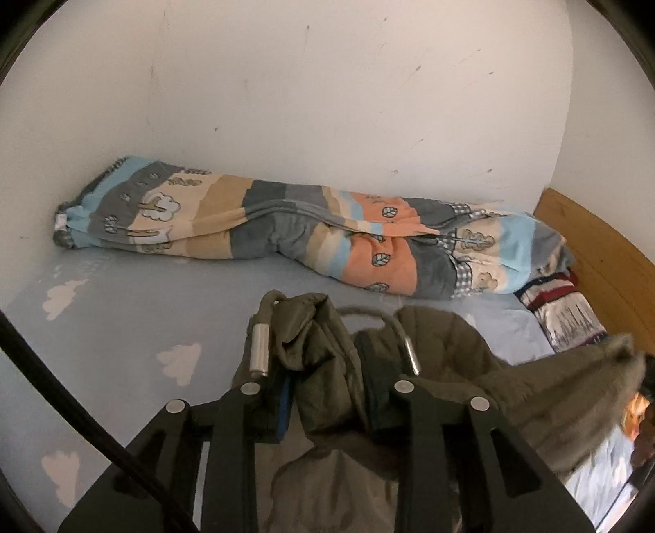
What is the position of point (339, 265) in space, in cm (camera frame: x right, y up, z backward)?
(3.3, 1.9, -56.1)

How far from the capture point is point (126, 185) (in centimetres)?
54.0

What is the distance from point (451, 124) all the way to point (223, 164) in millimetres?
936

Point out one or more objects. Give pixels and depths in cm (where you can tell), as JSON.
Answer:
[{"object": "rolled patchwork quilt", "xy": [286, 233], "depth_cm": 56.2}, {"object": "olive-green padded jacket", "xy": [450, 353]}, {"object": "grey drawstring", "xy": [368, 311]}, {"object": "white wall", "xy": [327, 102], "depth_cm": 77.3}]

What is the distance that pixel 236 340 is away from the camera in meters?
0.400

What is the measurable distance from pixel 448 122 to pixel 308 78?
1.859 ft

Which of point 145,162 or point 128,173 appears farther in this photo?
point 145,162

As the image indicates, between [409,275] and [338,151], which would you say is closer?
[409,275]

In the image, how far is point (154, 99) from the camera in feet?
2.262

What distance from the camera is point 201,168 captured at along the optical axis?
2.921ft

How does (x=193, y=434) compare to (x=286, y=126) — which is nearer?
(x=193, y=434)

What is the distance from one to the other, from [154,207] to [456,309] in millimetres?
826

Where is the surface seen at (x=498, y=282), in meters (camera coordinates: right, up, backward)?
(0.491, -0.025, -0.587)

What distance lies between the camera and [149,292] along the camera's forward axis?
43.6 centimetres

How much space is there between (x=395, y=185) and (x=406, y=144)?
184 mm

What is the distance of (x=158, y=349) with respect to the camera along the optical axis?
340mm

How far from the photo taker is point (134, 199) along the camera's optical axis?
0.519m

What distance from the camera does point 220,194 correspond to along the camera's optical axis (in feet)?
1.989
